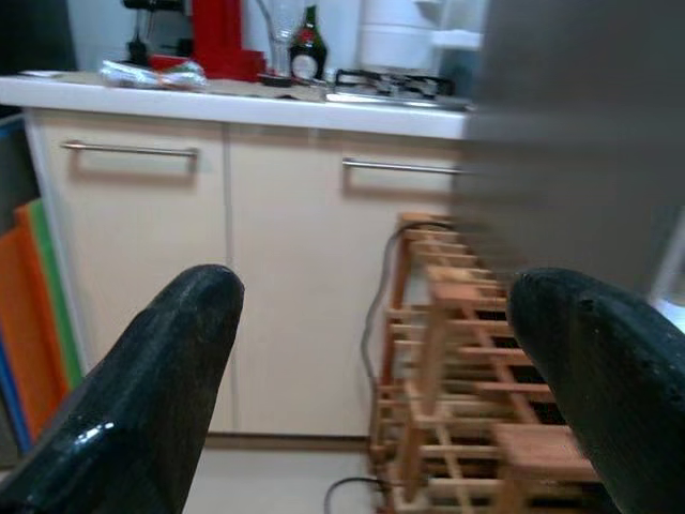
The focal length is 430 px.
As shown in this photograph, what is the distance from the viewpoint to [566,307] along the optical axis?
0.263 ft

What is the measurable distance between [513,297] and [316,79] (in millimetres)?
1071

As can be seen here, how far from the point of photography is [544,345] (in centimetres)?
9.0

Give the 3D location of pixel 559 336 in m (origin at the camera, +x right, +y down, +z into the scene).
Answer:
(0.043, 0.016, 0.084)

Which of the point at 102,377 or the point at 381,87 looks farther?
the point at 381,87

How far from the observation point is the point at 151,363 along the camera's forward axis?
0.064m

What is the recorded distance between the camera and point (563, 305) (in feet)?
0.267

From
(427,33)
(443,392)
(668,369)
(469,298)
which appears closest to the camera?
(668,369)

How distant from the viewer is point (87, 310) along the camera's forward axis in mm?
811

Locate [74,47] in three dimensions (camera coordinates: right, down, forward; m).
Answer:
(-0.647, -0.499, 1.055)

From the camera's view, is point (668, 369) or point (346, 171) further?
point (346, 171)

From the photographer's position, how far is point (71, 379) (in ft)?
2.816

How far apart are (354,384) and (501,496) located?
59.8 centimetres

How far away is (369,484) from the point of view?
3.196ft

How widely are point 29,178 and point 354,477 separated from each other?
884mm

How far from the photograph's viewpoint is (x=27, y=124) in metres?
0.666

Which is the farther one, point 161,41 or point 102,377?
point 161,41

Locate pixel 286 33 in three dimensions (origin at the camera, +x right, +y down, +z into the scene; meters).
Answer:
(-0.129, -0.526, 1.038)

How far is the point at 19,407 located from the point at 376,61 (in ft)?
3.189

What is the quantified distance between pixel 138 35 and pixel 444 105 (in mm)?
744

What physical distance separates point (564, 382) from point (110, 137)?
2.449ft

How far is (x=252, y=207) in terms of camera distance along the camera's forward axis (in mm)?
731

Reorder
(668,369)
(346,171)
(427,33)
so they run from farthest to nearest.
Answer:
(427,33), (346,171), (668,369)
